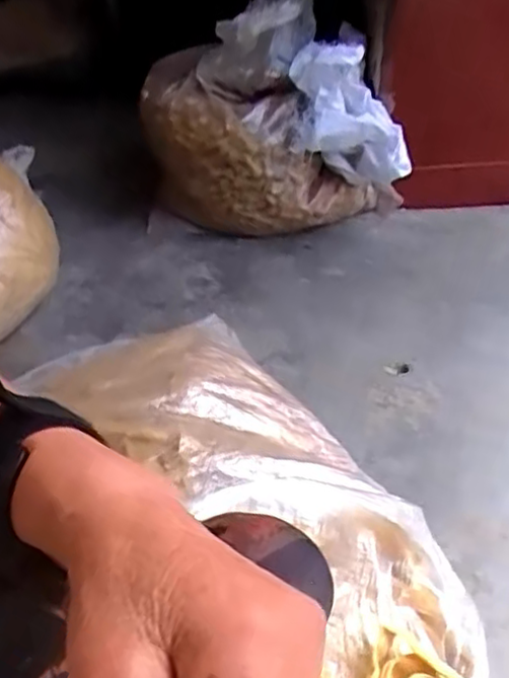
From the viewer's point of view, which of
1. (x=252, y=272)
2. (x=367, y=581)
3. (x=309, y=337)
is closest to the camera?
(x=367, y=581)

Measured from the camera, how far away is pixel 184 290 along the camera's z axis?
1276 mm

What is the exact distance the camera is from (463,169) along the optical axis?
1.480 meters

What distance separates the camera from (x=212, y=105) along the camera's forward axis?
132.3 centimetres

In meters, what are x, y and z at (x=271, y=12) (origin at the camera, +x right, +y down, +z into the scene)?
(0.031, -0.608, 1.305)

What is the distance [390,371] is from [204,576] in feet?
3.035

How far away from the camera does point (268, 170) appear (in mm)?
1316

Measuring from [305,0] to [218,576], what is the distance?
4.287 ft

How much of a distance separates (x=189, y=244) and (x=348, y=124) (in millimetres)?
384

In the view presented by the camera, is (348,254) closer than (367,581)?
No

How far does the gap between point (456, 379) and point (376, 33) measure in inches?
28.41

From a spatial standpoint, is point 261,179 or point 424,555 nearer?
point 424,555

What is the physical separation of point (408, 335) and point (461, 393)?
125 millimetres

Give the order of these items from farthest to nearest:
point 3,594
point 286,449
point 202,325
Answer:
point 202,325, point 286,449, point 3,594

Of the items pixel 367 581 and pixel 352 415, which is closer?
pixel 367 581

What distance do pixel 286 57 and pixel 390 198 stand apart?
350 millimetres

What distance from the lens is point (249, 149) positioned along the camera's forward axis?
50.47 inches

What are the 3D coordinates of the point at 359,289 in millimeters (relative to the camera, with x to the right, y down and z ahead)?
(186, -88, 1215)

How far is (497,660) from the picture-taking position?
2.351 feet

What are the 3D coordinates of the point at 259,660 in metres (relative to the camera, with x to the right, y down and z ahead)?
(0.001, 0.082, 0.171)

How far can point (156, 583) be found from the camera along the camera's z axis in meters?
0.191

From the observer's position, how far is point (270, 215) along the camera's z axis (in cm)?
136.3

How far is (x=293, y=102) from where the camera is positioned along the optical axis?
1276 mm
